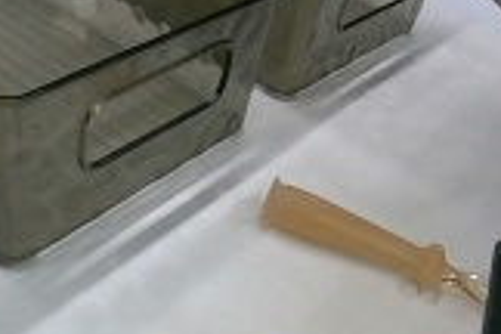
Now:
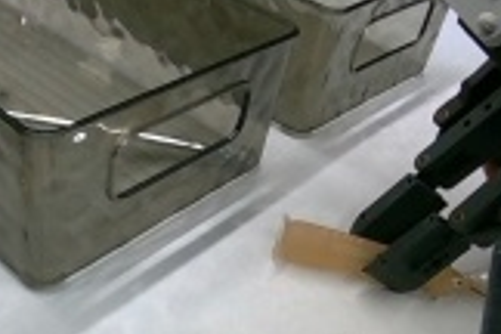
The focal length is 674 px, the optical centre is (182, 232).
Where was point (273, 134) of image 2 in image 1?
[257, 97]
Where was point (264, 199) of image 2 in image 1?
[247, 166]
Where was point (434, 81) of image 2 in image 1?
[423, 40]
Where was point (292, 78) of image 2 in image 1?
[276, 37]
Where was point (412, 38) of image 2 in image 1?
out of view
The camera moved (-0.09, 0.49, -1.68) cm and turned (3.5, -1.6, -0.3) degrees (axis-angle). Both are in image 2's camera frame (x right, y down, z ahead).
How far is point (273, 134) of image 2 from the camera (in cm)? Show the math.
Match in image 1: (257, 97)
Lens distortion: small
Corrected for the turn = (257, 97) rotated by (-3.5, 1.6, 0.3) degrees = (276, 139)
Parallax in y = 139 - 134 = 5 px, too small to triangulate
Depth: about 38.1 cm
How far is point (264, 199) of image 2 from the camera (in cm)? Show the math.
Match in image 1: (247, 166)
Lens distortion: small
Corrected for the turn = (247, 166) rotated by (-3.5, 1.6, 0.3) degrees = (266, 208)
Parallax in y = 208 - 199 = 9 px, too small to triangulate
Depth: about 33.6 cm
